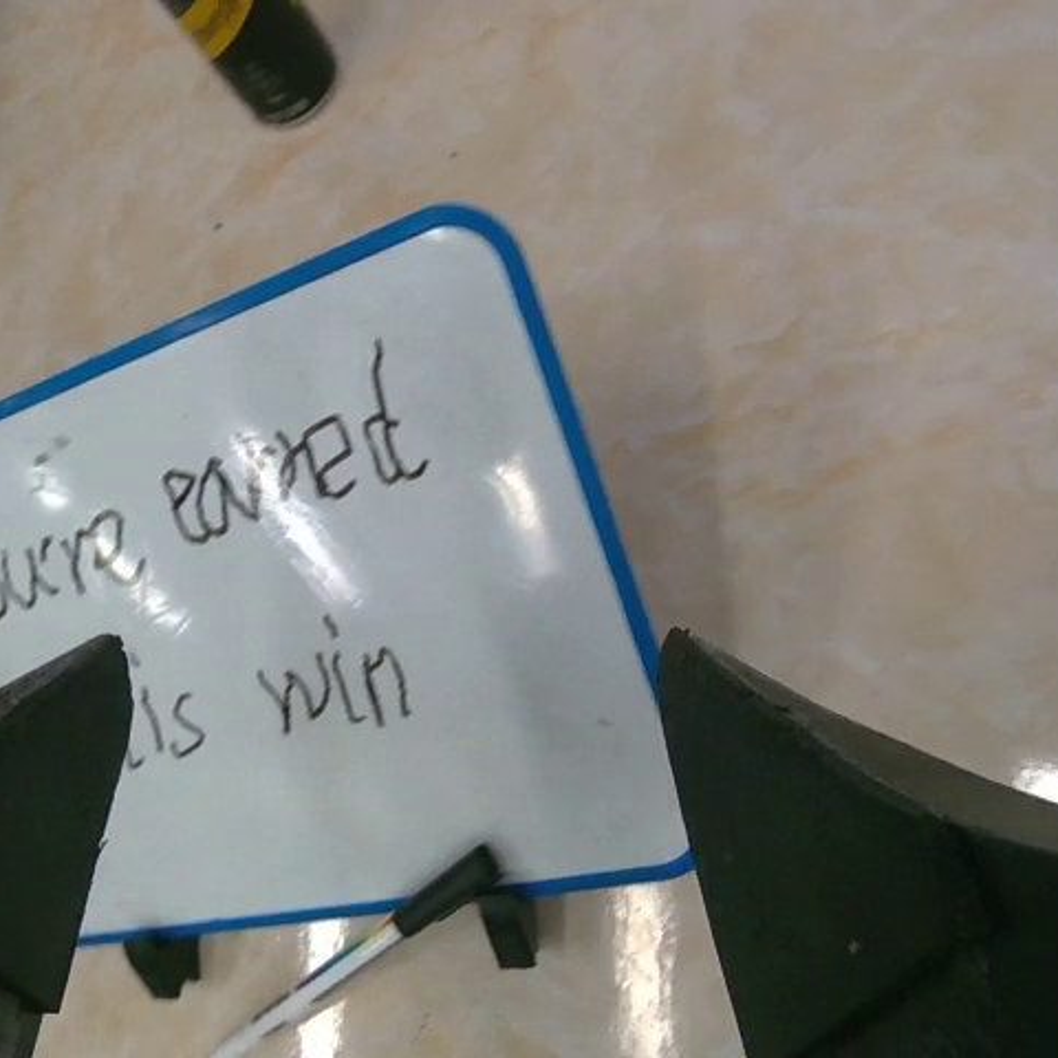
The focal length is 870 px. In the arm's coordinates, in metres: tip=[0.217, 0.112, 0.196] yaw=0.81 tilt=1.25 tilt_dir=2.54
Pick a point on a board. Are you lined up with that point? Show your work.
Board: pixel (289, 816)
Where the gripper would land, going straight down: (588, 732)
Offset right in the picture ≈ -0.112 m
Offset up in the picture ≈ -0.023 m
Picture right, in the arm's axes = (cos(yaw), sin(yaw)) = (cos(0.81), sin(0.81)) = (0.689, 0.724)
Picture up, in the arm's axes = (-sin(yaw), cos(yaw)) = (-0.724, 0.689)
Move = offset right · picture right + offset up · picture up = -0.112 · (0.689, 0.724) + (-0.023) · (-0.724, 0.689) = (-0.061, -0.097) m
Target = tip + move = (0.217, 0.112) + (-0.061, -0.097) = (0.156, 0.015) m
Distance to move = √((-0.061)² + (-0.097)²) = 0.115 m
Lined up (within 0.02 m)? 0.115 ≥ 0.02, so no
